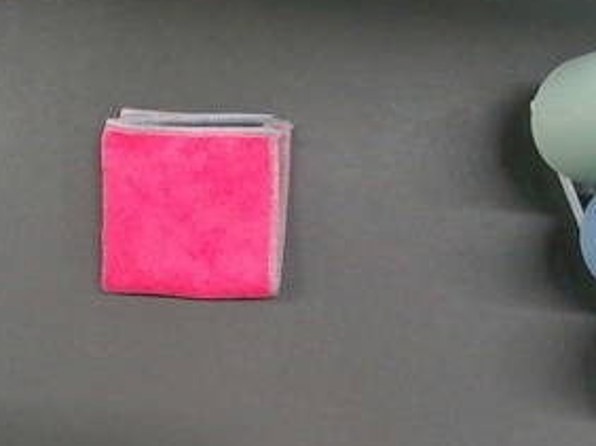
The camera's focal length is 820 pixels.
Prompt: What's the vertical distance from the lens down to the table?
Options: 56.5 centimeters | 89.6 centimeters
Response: 56.5 centimeters

